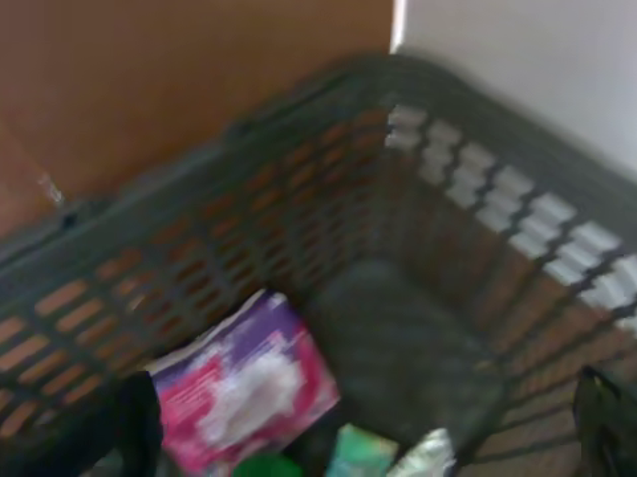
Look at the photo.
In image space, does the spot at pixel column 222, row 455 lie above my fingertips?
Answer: No.
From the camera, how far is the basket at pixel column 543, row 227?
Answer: Approximately 13.0 in.
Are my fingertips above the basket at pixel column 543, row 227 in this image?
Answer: No.
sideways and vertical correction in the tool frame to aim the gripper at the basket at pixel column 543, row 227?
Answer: 5.2 in right, then 2.6 in down.
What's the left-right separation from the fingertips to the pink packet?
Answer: 4.0 in left.
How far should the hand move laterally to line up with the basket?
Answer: 5.2 in right.
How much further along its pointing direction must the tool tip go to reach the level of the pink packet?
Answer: Approximately 7.5 in.
